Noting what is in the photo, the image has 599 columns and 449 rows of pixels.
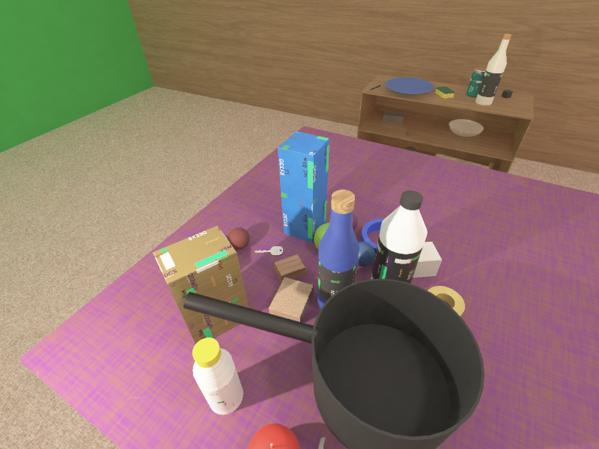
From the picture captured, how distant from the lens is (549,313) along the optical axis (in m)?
0.550

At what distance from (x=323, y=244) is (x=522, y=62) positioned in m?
2.436

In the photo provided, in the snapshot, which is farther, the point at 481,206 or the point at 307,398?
the point at 481,206

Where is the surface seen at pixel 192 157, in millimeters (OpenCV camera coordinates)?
(-853, -532, 2596)

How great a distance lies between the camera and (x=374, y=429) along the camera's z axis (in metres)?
0.328

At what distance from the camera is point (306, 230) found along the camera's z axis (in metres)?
0.670

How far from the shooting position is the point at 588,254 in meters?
0.646

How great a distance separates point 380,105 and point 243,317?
6.550 feet

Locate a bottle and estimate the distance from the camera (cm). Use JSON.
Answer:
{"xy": [400, 240], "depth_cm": 48.1}

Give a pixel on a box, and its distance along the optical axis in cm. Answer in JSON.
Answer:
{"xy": [292, 299], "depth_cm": 55.5}

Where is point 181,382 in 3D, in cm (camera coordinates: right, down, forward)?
(-17.3, 23.2, 47.9)

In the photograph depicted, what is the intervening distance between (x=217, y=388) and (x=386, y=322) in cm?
28.0

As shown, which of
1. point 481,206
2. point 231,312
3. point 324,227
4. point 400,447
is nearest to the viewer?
point 400,447

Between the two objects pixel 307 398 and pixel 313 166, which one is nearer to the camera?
pixel 307 398

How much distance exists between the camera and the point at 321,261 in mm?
488

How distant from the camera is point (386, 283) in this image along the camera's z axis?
0.470m

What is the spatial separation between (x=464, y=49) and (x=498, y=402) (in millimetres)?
2444

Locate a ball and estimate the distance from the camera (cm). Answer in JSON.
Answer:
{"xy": [239, 238], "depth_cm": 64.8}

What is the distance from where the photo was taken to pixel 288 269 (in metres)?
0.604

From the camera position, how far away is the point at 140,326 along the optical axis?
0.549 metres
